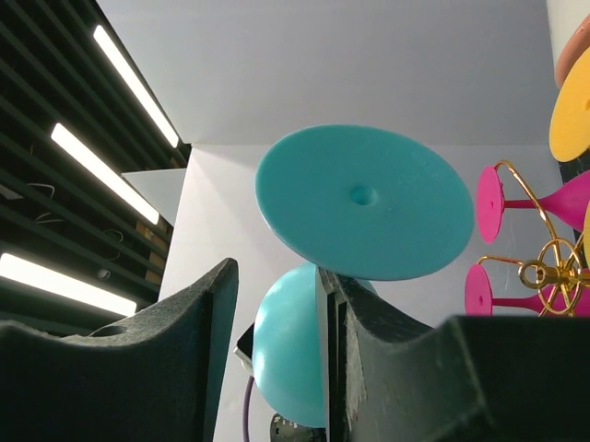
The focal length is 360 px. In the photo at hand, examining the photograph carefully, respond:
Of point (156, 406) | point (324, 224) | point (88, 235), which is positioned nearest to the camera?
point (156, 406)

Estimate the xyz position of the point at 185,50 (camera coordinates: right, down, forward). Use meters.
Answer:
(-0.225, -0.358, 0.739)

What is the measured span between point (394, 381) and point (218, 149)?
100.6 centimetres

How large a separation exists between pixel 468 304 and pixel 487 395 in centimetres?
40.2

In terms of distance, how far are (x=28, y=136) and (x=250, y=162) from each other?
1558 millimetres

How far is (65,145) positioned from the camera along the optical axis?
197.7 cm

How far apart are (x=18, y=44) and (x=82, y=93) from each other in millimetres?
413

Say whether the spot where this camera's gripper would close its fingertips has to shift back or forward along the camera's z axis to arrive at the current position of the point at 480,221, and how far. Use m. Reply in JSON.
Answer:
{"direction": "forward", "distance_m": 0.230}

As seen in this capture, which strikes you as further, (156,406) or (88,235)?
(88,235)

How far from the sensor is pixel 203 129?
38.06 inches

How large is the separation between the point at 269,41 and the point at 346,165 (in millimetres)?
666

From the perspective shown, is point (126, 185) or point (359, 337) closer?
point (359, 337)

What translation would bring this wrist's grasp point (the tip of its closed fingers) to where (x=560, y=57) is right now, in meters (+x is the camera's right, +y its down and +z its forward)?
(0.303, -0.203, 0.250)

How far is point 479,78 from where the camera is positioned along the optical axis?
73.3cm

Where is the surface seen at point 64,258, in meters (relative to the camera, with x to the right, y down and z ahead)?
(-1.348, 0.198, 2.100)

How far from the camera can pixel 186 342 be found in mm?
77

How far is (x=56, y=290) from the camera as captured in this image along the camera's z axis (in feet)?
6.435

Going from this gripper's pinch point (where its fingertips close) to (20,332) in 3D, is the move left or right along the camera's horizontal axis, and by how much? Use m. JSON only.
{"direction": "left", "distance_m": 0.018}

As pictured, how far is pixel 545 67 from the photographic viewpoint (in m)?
0.691

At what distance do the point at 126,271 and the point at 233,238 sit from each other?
6.235ft

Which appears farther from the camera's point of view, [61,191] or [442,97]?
[61,191]

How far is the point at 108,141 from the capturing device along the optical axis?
91.55 inches

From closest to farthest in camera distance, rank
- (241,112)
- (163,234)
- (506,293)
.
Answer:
1. (506,293)
2. (241,112)
3. (163,234)

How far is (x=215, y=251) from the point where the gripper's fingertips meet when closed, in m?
0.774

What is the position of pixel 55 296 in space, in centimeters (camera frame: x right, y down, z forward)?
(-131.2, 39.2, 196.3)

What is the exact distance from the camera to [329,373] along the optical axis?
11.2cm

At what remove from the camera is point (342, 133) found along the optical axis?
0.458 ft
